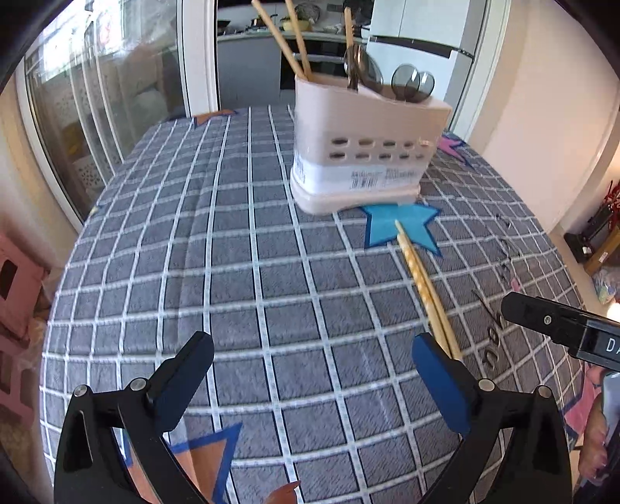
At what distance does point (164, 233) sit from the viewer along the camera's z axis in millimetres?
216

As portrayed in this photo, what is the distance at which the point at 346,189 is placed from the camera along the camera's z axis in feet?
0.762

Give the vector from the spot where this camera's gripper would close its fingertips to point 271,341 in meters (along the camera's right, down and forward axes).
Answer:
(-0.030, 0.020, 0.035)

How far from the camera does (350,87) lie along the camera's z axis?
7.45 inches

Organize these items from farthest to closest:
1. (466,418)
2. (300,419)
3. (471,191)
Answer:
(471,191)
(300,419)
(466,418)

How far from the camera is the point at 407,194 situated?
0.257m

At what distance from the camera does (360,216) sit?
251 millimetres

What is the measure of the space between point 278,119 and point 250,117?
60mm

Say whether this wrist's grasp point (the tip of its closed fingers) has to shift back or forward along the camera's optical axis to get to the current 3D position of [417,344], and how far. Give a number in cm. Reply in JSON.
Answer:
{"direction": "back", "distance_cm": 2.9}

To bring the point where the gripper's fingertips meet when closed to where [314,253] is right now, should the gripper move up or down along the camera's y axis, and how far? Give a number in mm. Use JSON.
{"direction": "up", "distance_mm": 46}

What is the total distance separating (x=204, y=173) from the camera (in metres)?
0.282

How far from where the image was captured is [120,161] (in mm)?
469

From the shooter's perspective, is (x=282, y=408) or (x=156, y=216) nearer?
(x=282, y=408)

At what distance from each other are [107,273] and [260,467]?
23.3 cm

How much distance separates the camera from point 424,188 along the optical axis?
300mm

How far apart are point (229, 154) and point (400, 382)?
352 mm

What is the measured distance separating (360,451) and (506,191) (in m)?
0.499

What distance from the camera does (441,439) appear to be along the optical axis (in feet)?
0.408

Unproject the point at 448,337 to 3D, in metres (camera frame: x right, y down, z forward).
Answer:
(0.114, 0.060, 0.172)

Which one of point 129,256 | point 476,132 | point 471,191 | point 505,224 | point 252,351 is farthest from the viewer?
point 476,132

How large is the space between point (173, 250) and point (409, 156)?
254mm

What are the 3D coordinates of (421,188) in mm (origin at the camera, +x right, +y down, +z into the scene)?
(152, -108, 299)

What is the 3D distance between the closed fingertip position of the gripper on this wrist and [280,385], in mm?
55

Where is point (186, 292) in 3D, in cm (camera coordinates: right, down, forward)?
(-10.6, 2.2, 18.1)

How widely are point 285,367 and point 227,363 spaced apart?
0.042 meters

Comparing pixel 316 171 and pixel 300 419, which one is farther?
pixel 316 171

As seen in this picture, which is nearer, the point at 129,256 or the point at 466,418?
the point at 466,418
